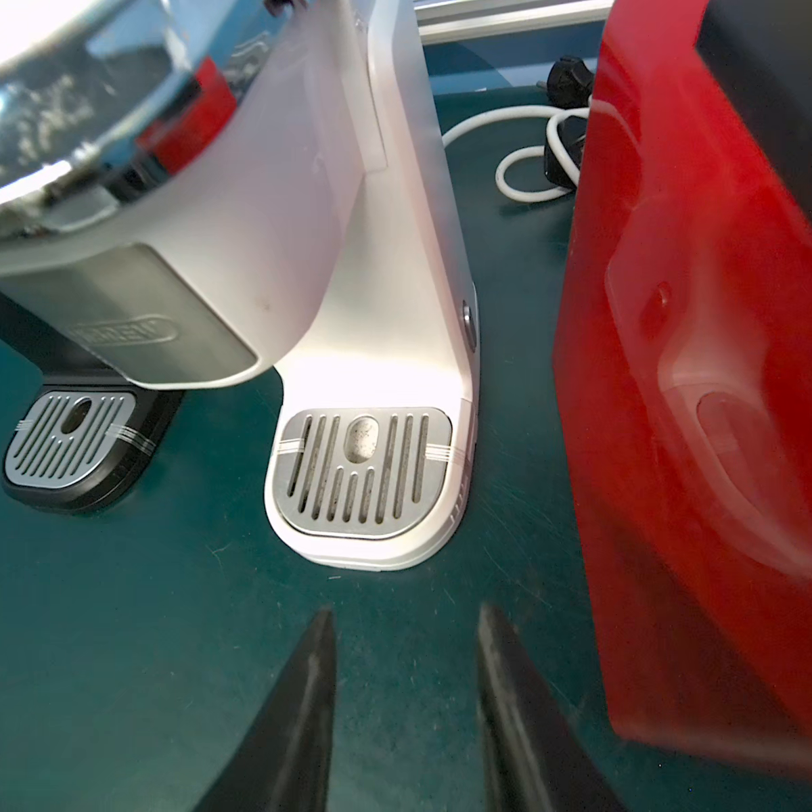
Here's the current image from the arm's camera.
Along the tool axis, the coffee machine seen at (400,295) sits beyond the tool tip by 0.154 m.
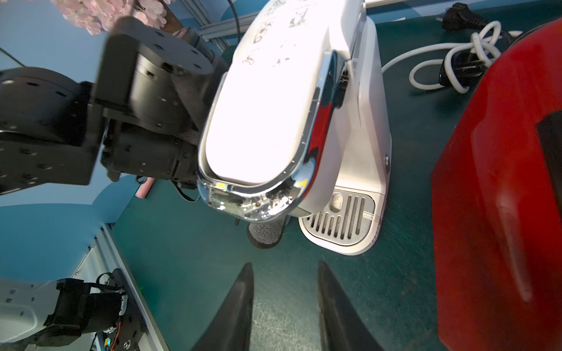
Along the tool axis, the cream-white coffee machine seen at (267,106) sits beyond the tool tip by 0.068 m.
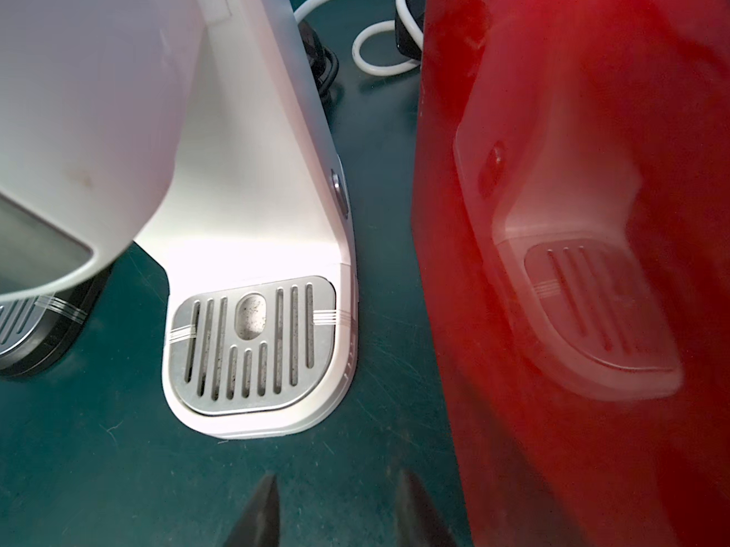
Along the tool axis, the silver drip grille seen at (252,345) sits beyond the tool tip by 0.121 m.
